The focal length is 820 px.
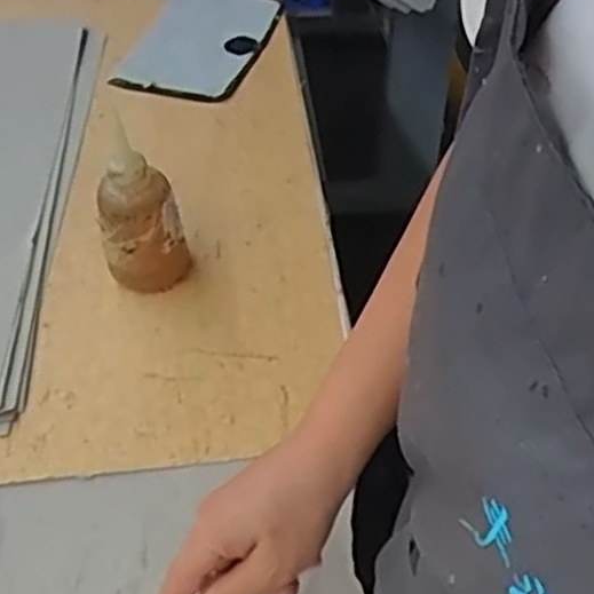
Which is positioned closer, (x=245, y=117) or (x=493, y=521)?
(x=493, y=521)

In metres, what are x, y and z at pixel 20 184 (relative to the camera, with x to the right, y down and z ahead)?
(-0.285, -0.116, 0.841)

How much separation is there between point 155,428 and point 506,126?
399 mm

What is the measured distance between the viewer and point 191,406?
595 millimetres

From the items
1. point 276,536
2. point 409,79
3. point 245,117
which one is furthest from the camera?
point 409,79

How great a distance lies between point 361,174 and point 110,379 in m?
0.950

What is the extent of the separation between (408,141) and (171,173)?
825mm

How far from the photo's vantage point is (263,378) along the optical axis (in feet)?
2.006

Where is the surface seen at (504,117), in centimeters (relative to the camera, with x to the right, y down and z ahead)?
(6.4, -5.6, 25.0)

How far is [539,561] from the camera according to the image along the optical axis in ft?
0.580

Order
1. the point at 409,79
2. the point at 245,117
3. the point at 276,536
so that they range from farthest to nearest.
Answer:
the point at 409,79
the point at 245,117
the point at 276,536

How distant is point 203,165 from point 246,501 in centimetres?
41.0

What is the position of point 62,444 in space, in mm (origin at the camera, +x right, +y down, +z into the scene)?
(-162, 102, 573)

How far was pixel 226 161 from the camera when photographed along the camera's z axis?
75.9 centimetres

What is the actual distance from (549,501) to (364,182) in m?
1.330

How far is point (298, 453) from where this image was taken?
421 millimetres

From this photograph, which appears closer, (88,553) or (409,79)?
(88,553)

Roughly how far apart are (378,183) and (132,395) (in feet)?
3.165

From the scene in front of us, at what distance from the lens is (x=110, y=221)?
0.620m

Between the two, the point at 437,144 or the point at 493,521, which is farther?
the point at 437,144

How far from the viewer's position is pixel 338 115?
151.1 cm

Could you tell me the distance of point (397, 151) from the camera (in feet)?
4.858

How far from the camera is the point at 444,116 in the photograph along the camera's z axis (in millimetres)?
1508
